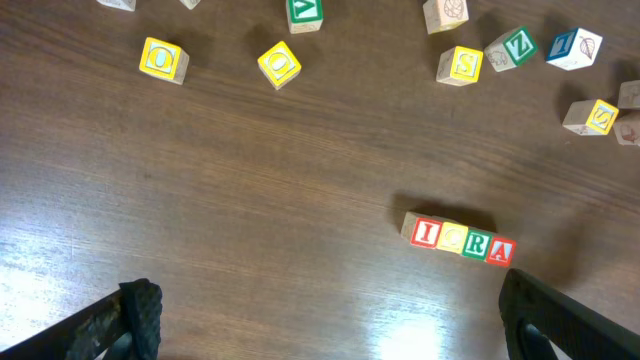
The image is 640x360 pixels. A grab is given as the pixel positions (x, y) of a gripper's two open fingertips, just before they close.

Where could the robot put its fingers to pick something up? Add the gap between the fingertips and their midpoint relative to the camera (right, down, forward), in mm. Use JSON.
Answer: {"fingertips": [[551, 24], [575, 82]], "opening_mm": 72, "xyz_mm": [273, -143, 362]}

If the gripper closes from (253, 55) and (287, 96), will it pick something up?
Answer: Yes

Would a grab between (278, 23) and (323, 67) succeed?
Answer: No

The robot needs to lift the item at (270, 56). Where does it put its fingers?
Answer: [[258, 84], [300, 53]]

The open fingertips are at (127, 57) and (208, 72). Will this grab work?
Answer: Yes

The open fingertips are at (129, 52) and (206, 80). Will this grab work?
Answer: Yes

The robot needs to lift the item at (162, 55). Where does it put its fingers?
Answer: [[165, 34], [173, 95]]

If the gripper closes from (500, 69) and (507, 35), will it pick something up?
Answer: No

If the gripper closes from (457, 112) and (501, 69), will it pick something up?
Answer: No

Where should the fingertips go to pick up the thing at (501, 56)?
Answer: [[496, 89], [511, 14]]

